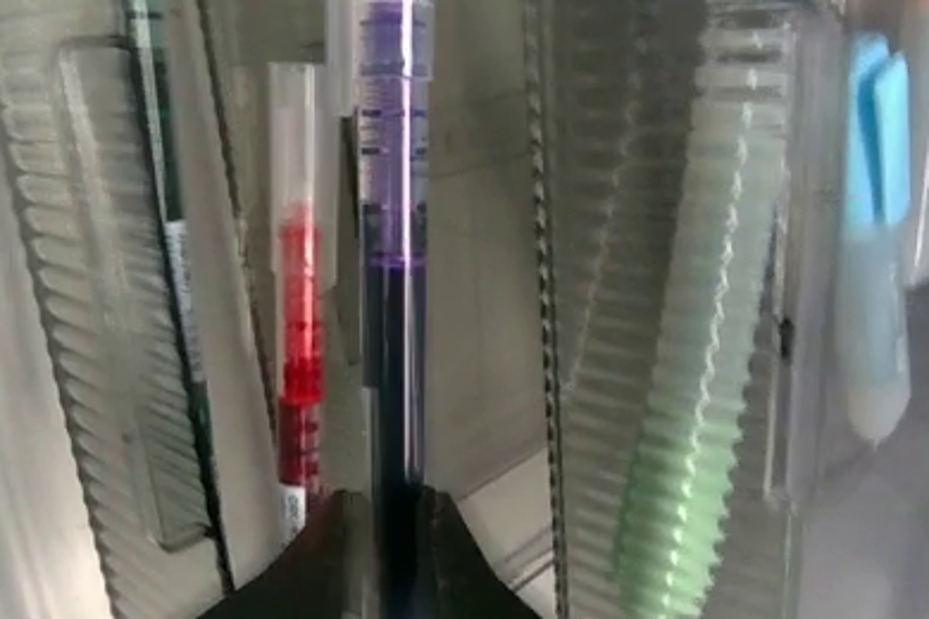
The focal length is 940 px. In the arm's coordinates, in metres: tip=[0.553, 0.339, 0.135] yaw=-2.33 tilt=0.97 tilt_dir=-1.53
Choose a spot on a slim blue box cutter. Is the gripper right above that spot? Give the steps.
Slim blue box cutter: at (875, 205)
Going straight down, the gripper lands at: (71, 386)
Error right in the image ≈ 0.152 m
Error up in the image ≈ 0.043 m
Image right, in the arm's axes = (cos(yaw), sin(yaw)) = (cos(-2.33), sin(-2.33)) = (-0.688, -0.725)
Image up, in the arm's axes = (-sin(yaw), cos(yaw)) = (0.725, -0.688)
Move = error right × image right + error up × image up = 0.152 × (-0.688, -0.725) + 0.043 × (0.725, -0.688) = (-0.073, -0.140) m
Goal = tip + move = (0.553, 0.339) + (-0.073, -0.140) = (0.480, 0.199) m
Distance to move = √((-0.073)² + (-0.140)²) = 0.158 m
Lined up (within 0.02 m)? 0.158 ≥ 0.02, so no
